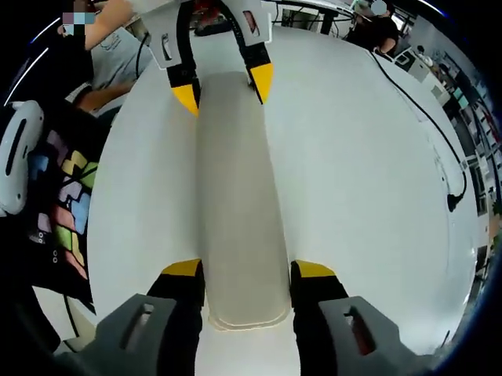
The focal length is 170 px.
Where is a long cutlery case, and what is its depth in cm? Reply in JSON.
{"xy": [235, 196], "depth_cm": 10.4}
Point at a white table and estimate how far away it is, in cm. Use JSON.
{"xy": [353, 180], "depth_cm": 14.3}
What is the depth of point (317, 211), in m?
0.133
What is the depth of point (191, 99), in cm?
13.8
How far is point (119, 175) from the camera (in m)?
0.144
